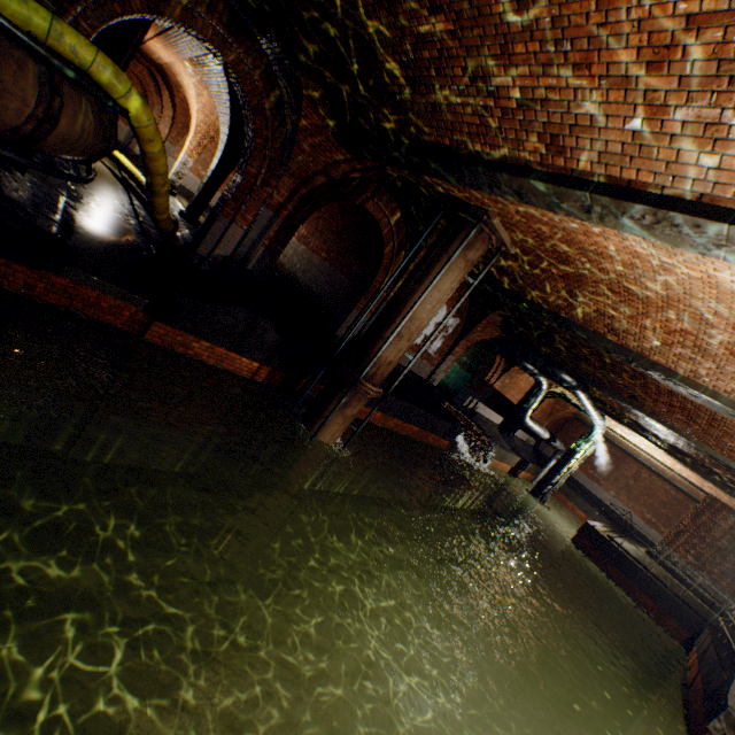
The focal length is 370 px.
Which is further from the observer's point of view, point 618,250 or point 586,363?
point 586,363

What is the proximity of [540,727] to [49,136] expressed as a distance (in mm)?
17494

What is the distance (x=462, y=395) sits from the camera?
19.9 metres

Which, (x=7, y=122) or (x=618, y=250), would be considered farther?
(x=618, y=250)

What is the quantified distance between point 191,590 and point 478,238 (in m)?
9.62

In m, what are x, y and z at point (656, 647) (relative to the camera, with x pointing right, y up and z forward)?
(11.53, -11.16, 14.67)

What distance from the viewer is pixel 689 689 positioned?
10352 millimetres

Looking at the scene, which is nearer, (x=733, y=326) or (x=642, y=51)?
(x=642, y=51)

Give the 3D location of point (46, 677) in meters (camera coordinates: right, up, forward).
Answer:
(-4.82, -4.65, 5.52)

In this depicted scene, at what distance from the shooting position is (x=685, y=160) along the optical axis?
3066 mm

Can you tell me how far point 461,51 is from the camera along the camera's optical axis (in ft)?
13.0

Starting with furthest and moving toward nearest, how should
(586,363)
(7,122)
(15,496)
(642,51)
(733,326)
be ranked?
(586,363)
(15,496)
(733,326)
(7,122)
(642,51)

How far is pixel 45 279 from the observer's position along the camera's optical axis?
19.5ft

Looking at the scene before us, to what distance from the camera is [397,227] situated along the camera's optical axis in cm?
1129

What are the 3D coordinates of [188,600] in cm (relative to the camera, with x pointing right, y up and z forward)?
(-374, -486, 769)

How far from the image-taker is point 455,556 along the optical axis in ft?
57.4

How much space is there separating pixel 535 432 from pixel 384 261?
14009 millimetres

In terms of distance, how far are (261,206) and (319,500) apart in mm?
9374

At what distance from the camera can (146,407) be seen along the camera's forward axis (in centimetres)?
783

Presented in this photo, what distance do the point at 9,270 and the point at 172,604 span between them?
6673 mm

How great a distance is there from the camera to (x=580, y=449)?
2042cm

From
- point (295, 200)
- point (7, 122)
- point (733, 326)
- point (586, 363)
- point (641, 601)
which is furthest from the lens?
point (641, 601)

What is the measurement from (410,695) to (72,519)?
29.8 ft
